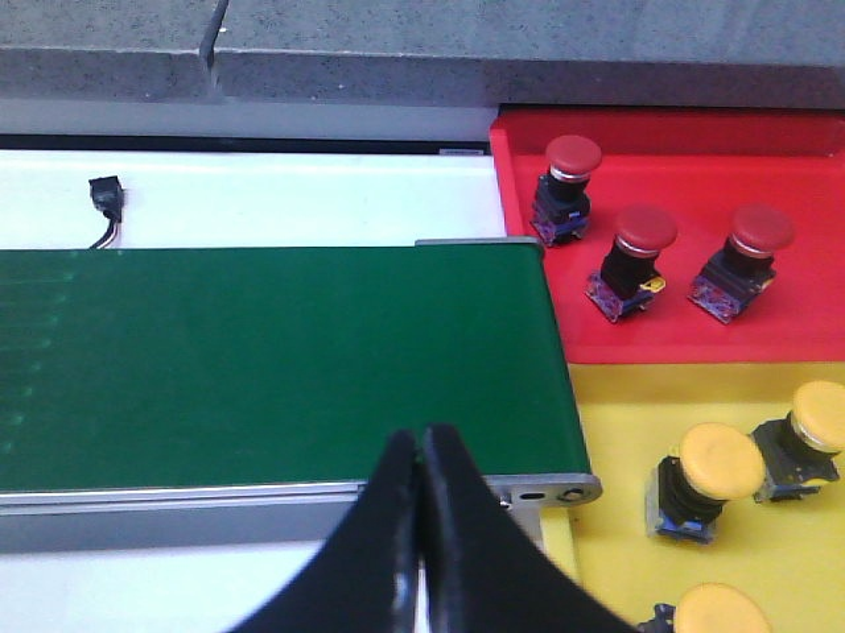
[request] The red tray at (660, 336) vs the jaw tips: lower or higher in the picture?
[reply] The red tray at (660, 336) is higher in the picture.
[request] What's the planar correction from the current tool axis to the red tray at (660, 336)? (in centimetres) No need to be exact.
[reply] Shift 16 centimeters right and 10 centimeters down.
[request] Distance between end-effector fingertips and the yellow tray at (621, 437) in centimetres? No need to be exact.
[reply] Around 30 centimeters to the yellow tray at (621, 437).
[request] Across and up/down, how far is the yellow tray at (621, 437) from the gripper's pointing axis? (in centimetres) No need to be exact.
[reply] It's 12 centimeters right and 14 centimeters down.
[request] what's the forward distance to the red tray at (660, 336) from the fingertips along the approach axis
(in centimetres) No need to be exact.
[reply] The red tray at (660, 336): 30 centimeters.
